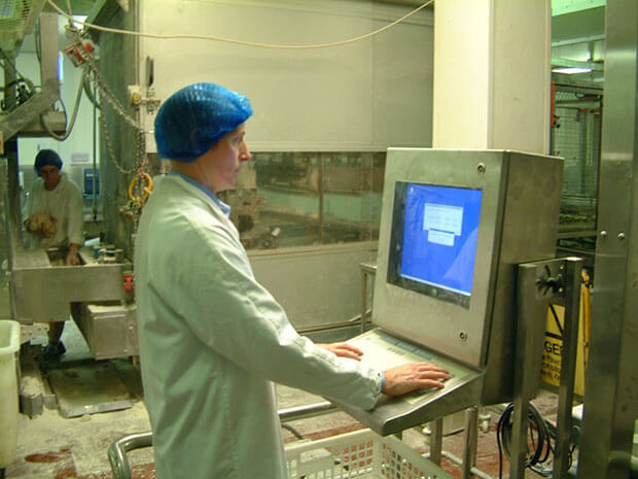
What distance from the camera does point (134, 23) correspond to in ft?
11.9

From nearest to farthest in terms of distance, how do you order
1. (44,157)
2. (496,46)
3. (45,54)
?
(496,46) → (45,54) → (44,157)

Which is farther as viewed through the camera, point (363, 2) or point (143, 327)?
point (363, 2)

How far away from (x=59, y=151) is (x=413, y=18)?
4.17 metres

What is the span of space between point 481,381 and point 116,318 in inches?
101

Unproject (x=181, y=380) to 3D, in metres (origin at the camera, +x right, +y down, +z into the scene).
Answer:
(-0.29, 0.30, 1.42)

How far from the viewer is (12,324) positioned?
3.18m

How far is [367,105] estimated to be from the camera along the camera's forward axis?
4301 millimetres

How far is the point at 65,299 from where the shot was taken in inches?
146

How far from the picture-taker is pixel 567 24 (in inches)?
181

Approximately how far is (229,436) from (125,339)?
241 cm

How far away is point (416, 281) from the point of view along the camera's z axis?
1.75m

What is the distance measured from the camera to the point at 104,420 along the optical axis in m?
3.54

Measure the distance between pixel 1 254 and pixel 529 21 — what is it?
2.80 metres

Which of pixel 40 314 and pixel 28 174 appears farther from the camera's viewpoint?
pixel 28 174

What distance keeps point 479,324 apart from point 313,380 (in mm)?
420

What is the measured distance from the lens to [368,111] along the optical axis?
431 centimetres

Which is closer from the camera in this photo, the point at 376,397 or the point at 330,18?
the point at 376,397

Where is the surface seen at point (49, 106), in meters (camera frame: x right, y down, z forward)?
(-1.49, -0.73, 3.68)

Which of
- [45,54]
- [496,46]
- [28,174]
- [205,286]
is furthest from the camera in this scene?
[28,174]

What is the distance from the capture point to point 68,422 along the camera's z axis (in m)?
3.52

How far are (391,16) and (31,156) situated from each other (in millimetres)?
4450

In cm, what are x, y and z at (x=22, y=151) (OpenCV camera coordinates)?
(-309, -91, 693)
